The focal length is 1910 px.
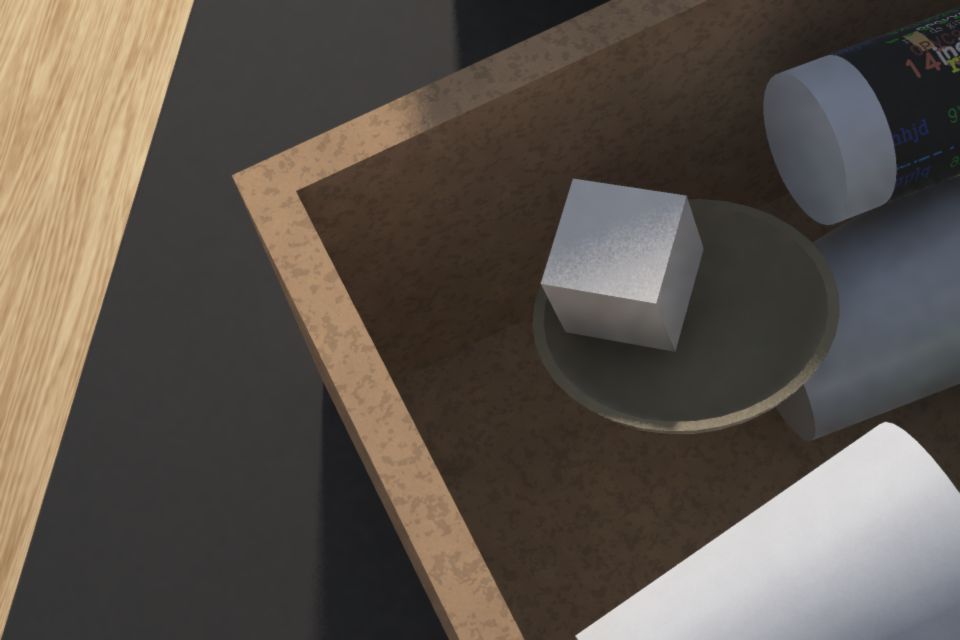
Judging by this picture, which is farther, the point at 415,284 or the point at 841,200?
the point at 415,284

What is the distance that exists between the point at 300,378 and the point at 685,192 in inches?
5.30

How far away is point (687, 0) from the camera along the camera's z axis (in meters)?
0.507

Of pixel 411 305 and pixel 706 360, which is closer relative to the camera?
pixel 706 360

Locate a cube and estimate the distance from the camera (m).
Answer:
[623, 264], 0.488 m

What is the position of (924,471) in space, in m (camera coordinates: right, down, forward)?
(0.099, 0.034, 0.426)

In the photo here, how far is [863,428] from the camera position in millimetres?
568

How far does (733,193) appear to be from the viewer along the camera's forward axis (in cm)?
59.5

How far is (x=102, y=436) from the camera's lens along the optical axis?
1.980 feet

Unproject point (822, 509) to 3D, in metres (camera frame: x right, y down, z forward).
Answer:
(0.078, 0.043, 0.432)

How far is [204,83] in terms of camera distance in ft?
2.183

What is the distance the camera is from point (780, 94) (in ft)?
1.686

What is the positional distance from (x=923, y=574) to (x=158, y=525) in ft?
0.851

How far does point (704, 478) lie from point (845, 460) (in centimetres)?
12.5

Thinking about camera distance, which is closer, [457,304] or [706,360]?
[706,360]

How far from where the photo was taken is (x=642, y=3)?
508mm

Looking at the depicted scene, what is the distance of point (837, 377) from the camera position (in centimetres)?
52.2

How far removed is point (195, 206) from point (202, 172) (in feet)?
0.045
